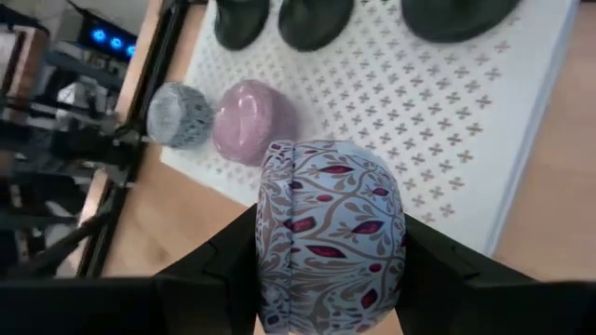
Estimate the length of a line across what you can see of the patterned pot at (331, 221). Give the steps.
Physical span ≈ 3.8 cm
Edge pixels: (256, 237), (402, 237)
Span in the image = 402 - 256 = 146 px
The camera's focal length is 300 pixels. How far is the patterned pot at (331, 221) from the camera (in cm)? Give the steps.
Depth = focal length * physical span / span in the image = 300 * 3.8 / 146 = 7.8 cm
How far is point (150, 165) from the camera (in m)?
0.639
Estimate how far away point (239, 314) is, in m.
0.068
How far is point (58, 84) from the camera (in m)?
2.913
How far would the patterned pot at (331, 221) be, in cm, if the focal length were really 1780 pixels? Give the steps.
Depth = focal length * physical span / span in the image = 1780 * 3.8 / 146 = 46.3 cm
